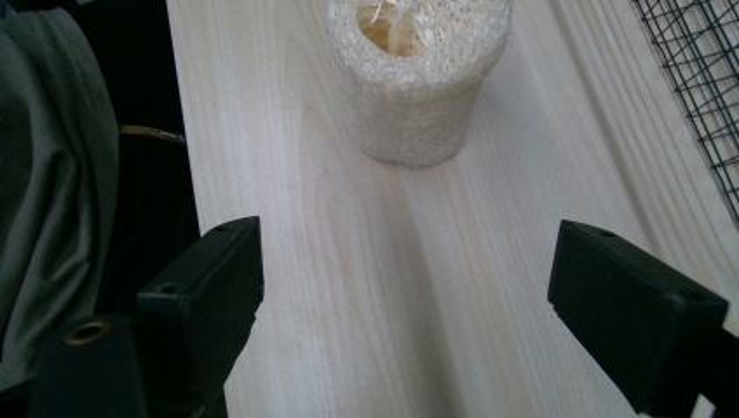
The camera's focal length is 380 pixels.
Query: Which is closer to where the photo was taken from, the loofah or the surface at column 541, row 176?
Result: the loofah
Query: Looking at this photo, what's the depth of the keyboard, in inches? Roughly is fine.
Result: I can't answer that: there isn't a keyboard in the photo.
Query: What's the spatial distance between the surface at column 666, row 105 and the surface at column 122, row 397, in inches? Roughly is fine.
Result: 9 inches
